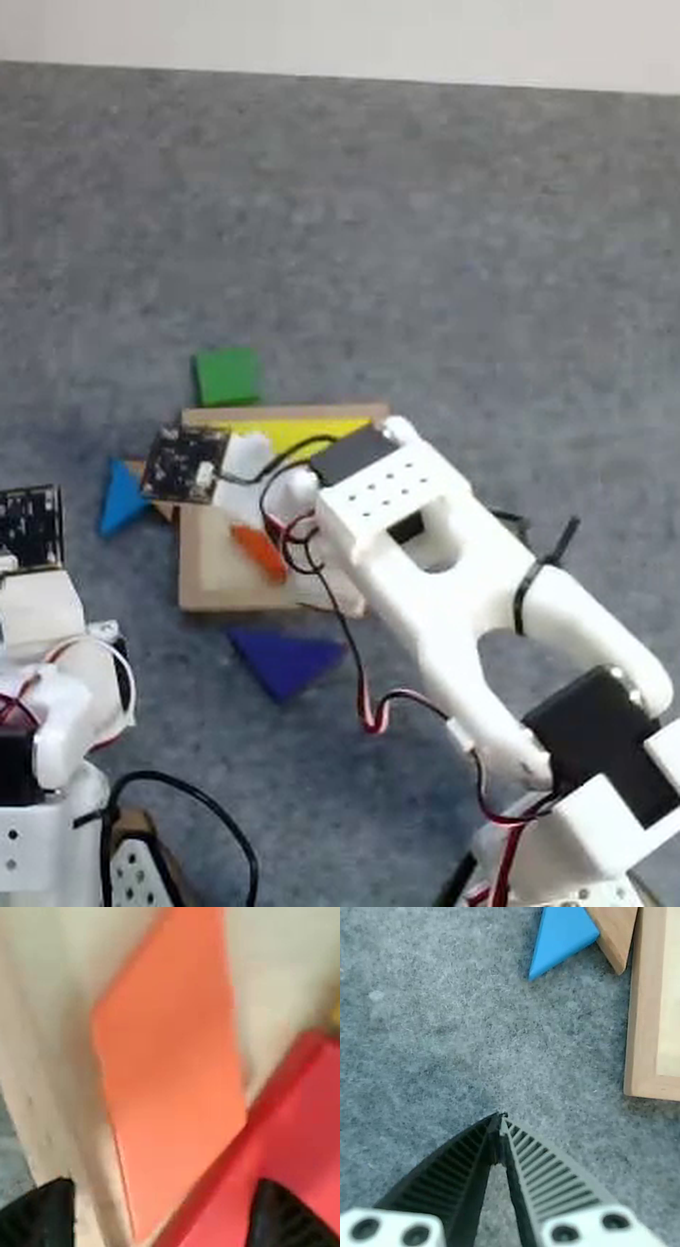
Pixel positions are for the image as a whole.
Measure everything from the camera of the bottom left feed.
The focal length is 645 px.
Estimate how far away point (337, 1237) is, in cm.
10.4
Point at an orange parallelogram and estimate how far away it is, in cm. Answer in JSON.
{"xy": [171, 1064], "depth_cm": 11.9}
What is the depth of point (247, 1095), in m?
0.127
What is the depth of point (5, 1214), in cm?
10.9
